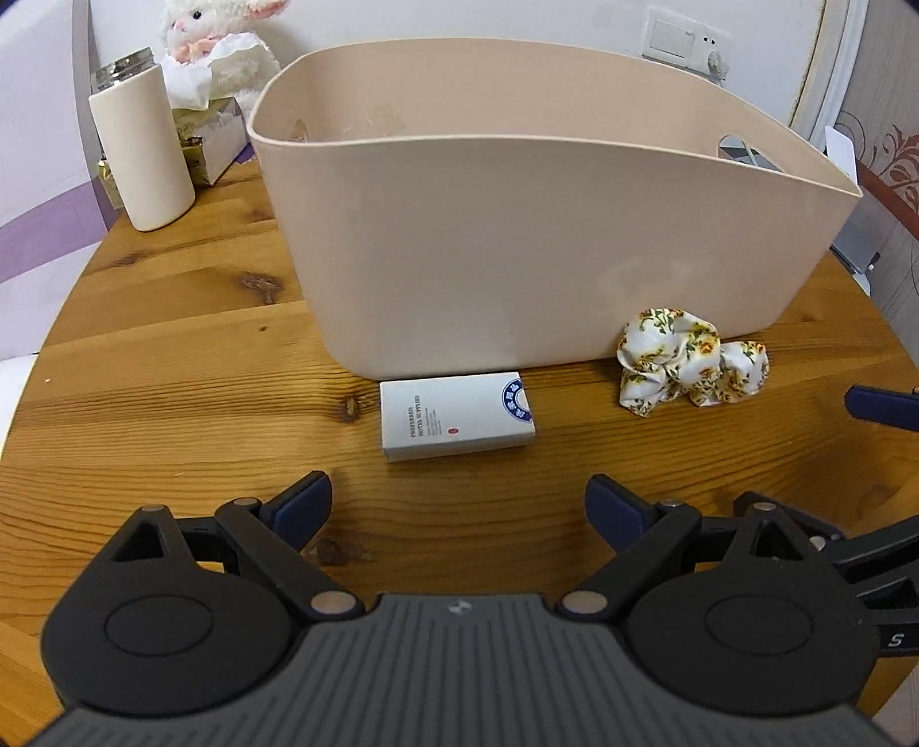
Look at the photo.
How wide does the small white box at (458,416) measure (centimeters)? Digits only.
3.2
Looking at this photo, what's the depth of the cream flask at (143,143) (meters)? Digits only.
0.220
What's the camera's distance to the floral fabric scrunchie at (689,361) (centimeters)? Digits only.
15.2
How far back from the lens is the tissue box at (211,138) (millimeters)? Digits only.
298
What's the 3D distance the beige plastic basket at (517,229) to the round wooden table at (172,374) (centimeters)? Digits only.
18.9
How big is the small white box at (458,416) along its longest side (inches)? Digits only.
2.3
